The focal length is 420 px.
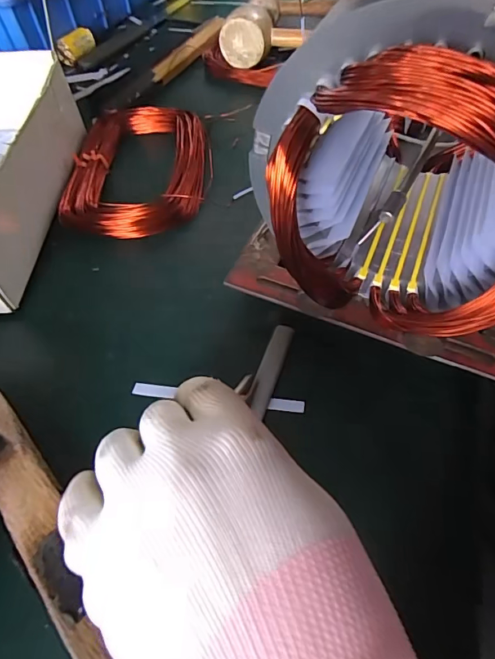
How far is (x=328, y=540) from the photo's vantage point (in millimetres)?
135

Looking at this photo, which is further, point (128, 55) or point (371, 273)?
point (128, 55)

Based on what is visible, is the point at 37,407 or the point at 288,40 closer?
the point at 37,407

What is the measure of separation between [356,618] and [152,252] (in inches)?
11.53

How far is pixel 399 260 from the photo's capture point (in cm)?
22.3

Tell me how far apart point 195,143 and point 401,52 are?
1.043 ft

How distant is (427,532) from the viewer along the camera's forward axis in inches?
14.28

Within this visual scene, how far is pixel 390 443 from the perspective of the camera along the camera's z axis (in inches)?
15.71

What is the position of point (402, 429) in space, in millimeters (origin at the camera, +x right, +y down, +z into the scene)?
(147, 90, 392)

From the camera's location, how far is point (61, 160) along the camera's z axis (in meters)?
0.395

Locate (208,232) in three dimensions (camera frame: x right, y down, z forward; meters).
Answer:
(-0.031, -0.086, 0.361)

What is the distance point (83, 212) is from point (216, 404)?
0.248m

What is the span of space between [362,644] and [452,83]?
0.163 metres

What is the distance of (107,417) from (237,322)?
10.7 centimetres

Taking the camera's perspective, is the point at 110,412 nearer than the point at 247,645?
No

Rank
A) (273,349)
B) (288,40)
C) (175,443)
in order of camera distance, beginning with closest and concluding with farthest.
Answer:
(175,443) → (273,349) → (288,40)

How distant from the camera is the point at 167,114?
1.410 ft

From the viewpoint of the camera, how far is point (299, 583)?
0.126 m

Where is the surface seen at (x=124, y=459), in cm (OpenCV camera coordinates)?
(-4.6, 4.9, 17.0)

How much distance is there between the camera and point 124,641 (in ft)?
0.462

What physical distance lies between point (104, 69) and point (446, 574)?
65.1cm

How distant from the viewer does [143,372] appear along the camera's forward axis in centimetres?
28.8

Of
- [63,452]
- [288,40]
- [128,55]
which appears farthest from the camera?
[128,55]
